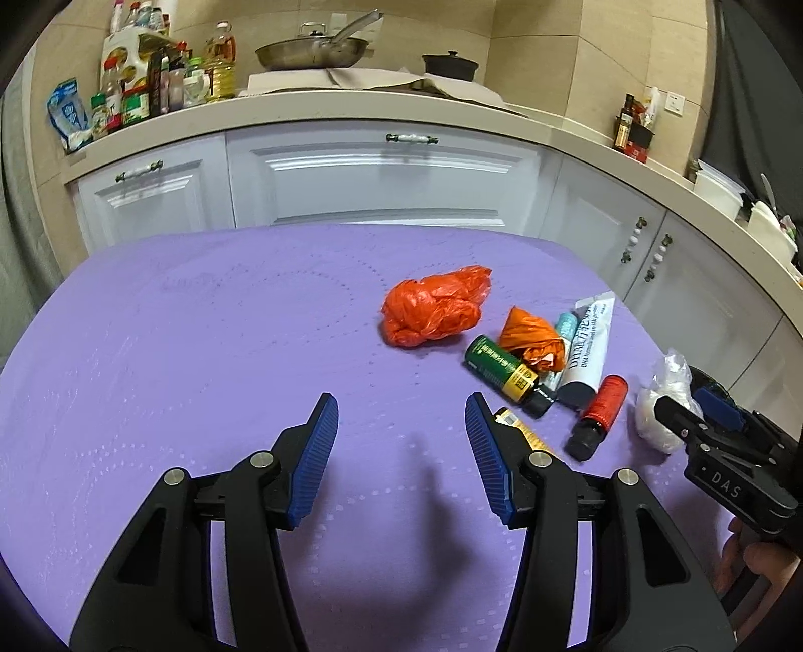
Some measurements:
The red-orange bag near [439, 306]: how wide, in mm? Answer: Just about 45 mm.
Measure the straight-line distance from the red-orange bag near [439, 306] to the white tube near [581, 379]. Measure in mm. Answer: Somewhere around 110 mm.
